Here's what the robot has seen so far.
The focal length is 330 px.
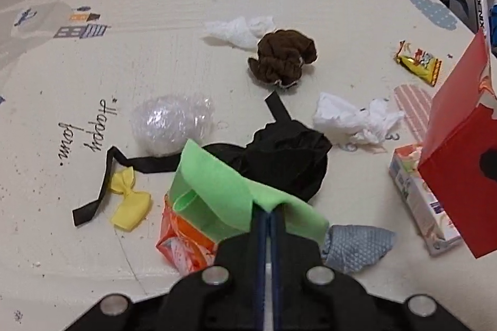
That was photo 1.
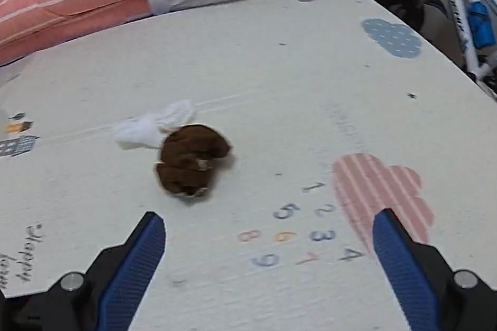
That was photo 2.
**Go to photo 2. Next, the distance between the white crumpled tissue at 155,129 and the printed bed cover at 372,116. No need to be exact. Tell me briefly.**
Just about 31 centimetres.

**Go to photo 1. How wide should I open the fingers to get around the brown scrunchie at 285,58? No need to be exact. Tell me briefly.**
About 7 centimetres.

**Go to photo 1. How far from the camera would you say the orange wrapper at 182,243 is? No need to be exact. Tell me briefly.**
About 24 centimetres from the camera.

